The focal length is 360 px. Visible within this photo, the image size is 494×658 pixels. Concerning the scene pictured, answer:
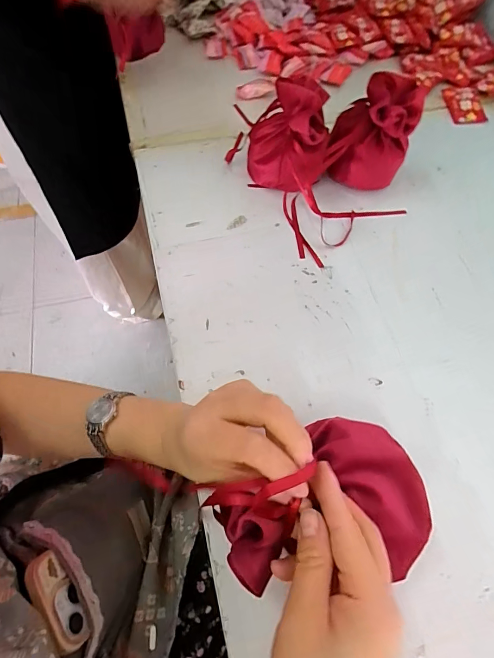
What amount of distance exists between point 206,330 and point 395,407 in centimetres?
19.3

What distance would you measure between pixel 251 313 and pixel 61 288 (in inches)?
44.38

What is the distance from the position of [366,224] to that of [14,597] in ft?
1.603

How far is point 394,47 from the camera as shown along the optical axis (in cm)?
66.9

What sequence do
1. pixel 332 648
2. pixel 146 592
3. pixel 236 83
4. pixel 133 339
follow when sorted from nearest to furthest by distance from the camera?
pixel 332 648
pixel 146 592
pixel 236 83
pixel 133 339

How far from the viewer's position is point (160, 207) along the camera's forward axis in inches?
18.27

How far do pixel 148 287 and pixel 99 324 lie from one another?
0.253 m

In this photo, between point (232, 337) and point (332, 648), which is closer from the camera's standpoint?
point (332, 648)

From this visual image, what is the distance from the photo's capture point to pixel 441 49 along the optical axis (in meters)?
0.670

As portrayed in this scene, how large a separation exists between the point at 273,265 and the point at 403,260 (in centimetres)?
15.4

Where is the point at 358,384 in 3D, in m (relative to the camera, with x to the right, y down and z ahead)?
(0.105, 0.052, 0.343)

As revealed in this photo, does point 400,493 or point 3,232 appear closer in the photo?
point 400,493

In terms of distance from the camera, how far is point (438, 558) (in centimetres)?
27.4

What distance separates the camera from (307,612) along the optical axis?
0.577 ft

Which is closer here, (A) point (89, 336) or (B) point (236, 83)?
(B) point (236, 83)

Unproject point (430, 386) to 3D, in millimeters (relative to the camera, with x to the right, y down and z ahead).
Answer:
(174, 55, 346)

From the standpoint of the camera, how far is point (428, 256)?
429 millimetres

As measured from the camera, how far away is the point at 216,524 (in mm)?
280

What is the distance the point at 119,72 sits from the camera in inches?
23.07

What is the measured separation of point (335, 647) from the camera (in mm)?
164

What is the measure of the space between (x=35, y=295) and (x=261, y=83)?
1085 millimetres

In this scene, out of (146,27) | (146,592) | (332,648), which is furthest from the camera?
(146,27)

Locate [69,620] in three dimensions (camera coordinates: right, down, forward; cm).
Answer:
(-13.9, 22.9, 28.6)
